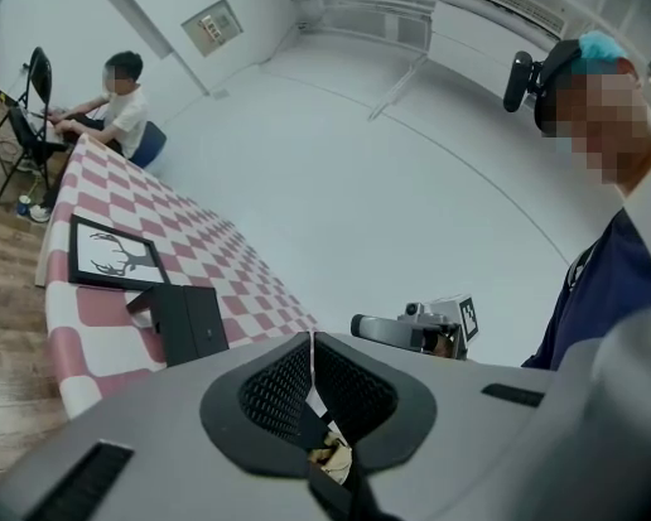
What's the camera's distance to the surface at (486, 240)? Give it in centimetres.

around 94.9 centimetres

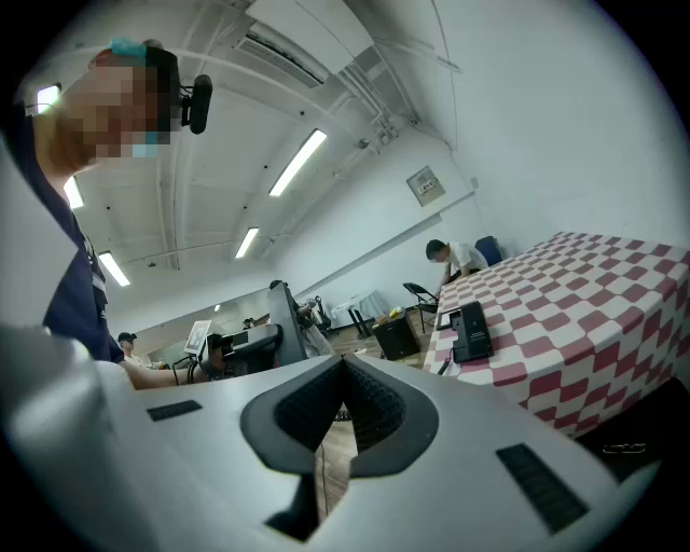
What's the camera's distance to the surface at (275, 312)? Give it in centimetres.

around 26.1 centimetres

